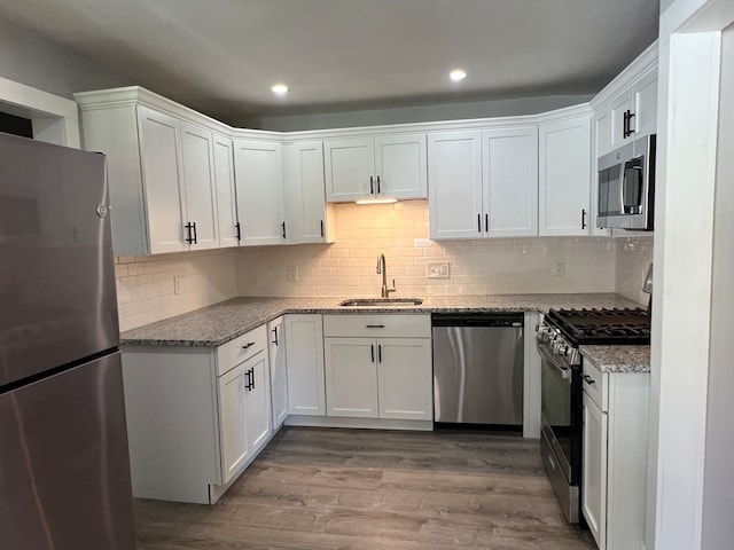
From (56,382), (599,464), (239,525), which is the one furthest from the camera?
(239,525)

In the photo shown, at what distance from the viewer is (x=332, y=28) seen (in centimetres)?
234

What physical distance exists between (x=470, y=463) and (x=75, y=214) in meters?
2.62

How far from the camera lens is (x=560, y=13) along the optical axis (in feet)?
7.36

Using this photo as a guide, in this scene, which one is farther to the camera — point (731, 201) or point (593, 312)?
point (593, 312)

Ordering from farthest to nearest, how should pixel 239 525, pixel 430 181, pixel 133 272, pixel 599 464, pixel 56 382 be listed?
pixel 430 181
pixel 133 272
pixel 239 525
pixel 599 464
pixel 56 382

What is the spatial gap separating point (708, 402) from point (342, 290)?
2790 millimetres

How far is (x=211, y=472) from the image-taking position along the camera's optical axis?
8.59ft

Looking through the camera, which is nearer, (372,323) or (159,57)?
(159,57)

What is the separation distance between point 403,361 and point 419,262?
3.00ft

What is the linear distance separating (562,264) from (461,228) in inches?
35.7

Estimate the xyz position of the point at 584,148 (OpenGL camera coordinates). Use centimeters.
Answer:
(150, 88, -326)

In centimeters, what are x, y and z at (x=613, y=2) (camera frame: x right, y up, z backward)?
(113, 125, -216)

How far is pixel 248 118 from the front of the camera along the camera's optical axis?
404 cm

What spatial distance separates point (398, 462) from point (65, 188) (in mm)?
2483

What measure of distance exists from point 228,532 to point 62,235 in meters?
1.76

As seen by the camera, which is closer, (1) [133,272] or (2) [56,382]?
(2) [56,382]

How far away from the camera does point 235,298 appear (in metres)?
4.21

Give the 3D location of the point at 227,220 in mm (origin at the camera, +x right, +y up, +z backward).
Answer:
(-1015, 397, -3430)

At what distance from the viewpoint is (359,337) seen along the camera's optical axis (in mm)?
3473

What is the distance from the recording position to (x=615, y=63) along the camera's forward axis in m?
2.96

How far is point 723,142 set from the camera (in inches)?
65.1

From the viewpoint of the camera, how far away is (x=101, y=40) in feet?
8.01
